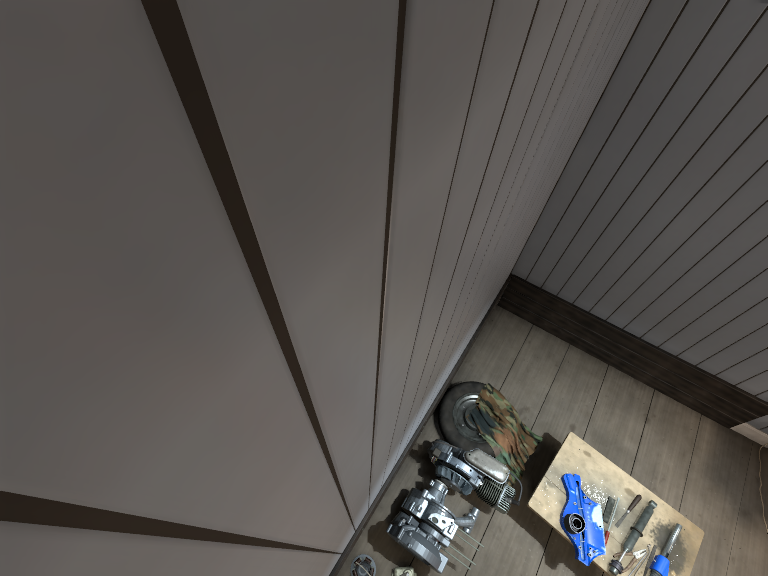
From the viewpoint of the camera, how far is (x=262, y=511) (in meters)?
0.327

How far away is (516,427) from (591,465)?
1.310 feet

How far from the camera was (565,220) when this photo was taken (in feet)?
6.527

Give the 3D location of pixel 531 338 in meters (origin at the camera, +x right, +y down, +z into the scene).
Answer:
(0.952, 0.326, 2.596)

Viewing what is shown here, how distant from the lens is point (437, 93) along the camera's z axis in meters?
0.216

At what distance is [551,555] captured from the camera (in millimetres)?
1943

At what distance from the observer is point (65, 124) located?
77 mm

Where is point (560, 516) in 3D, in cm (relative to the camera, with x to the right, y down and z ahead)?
(78.2, 101.2, 178.1)

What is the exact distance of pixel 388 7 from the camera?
0.145 metres

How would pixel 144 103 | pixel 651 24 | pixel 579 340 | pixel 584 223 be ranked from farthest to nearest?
1. pixel 579 340
2. pixel 584 223
3. pixel 651 24
4. pixel 144 103

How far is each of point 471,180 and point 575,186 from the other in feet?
5.535

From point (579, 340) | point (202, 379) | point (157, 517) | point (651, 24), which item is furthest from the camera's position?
point (579, 340)

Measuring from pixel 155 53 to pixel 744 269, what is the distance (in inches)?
87.14

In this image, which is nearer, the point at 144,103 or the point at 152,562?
the point at 144,103

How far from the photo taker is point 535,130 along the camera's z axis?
0.577 meters

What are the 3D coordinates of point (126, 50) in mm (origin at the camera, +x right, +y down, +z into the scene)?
(-51, -47, 80)

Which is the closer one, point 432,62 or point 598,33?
point 432,62

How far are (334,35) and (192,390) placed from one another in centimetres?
13.7

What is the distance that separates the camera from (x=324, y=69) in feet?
0.433

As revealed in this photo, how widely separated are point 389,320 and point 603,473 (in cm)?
202.1

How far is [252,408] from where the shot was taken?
213mm

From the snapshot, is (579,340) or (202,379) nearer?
(202,379)

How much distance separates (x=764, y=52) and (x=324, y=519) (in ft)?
5.673
